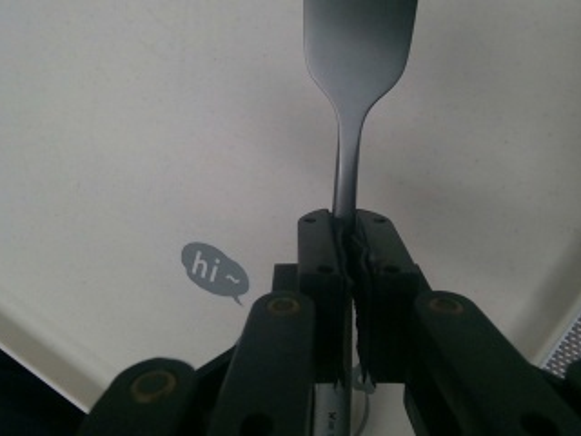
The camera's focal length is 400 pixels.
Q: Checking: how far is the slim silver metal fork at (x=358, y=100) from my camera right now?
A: approx. 8.5 centimetres
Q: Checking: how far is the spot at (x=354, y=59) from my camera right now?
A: approx. 8.2 centimetres
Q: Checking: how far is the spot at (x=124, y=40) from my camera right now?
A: approx. 16.6 centimetres
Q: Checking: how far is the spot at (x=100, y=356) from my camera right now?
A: approx. 18.8 centimetres
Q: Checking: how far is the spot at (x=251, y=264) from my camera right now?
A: approx. 16.0 centimetres
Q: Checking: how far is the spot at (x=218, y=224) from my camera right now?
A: approx. 16.2 centimetres
